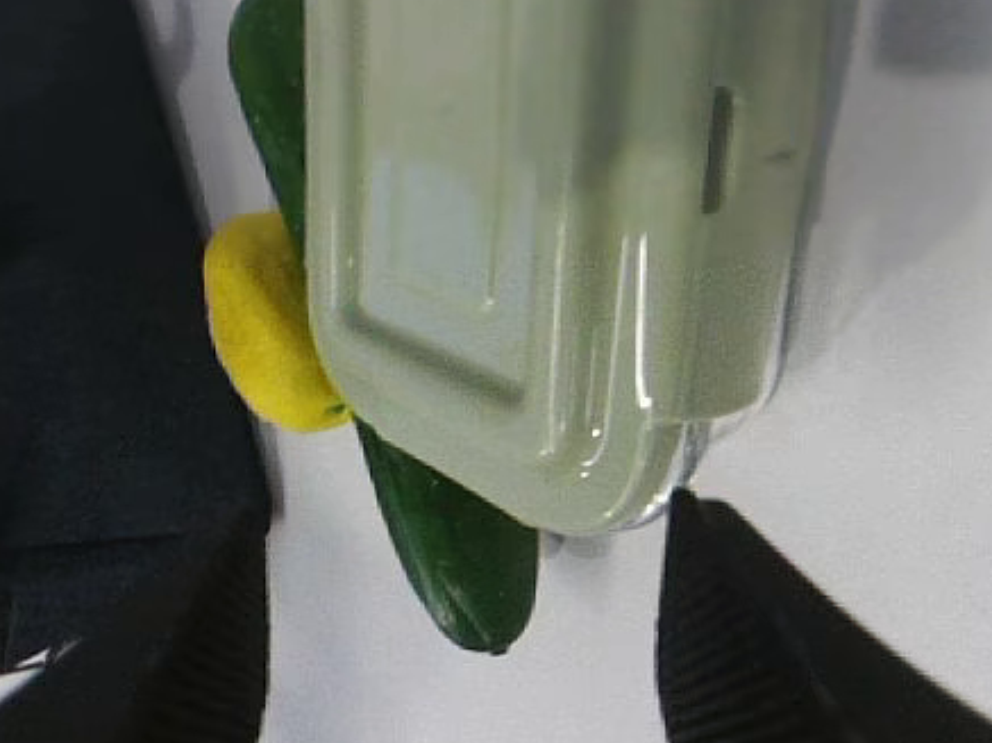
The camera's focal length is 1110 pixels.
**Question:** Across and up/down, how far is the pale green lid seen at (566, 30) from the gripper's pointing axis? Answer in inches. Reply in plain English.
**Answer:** The alignment correction needed for the pale green lid seen at (566, 30) in the end effector's frame is 0.7 inches right and 1.8 inches up.

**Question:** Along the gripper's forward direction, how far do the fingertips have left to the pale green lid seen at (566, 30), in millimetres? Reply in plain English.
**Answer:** Counting only the direction the gripper points, the pale green lid seen at (566, 30) is ahead of the jaw tips by 69 millimetres.

